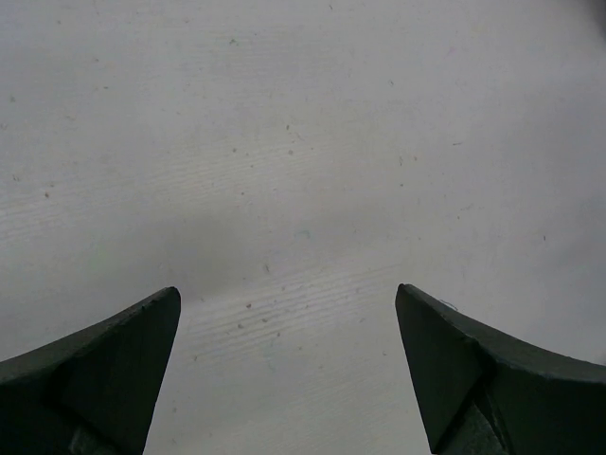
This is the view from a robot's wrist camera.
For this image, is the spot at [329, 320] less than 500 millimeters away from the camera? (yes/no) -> Yes.
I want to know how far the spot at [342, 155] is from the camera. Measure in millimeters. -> 290 millimeters.
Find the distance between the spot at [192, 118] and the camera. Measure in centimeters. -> 25.1 centimeters.
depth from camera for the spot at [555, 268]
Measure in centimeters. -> 37.6 centimeters.
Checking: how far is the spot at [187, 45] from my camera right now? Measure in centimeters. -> 24.9 centimeters.
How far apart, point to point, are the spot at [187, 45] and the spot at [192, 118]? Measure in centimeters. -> 4.9 centimeters.
